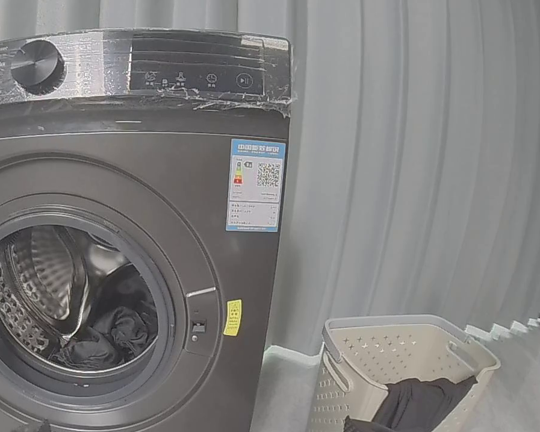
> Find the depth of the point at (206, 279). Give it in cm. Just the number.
39.7
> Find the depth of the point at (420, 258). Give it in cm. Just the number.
118.8
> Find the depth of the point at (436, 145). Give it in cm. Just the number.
112.1
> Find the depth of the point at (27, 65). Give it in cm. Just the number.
27.2
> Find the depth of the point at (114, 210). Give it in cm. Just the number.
35.3
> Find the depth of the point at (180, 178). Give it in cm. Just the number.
36.0
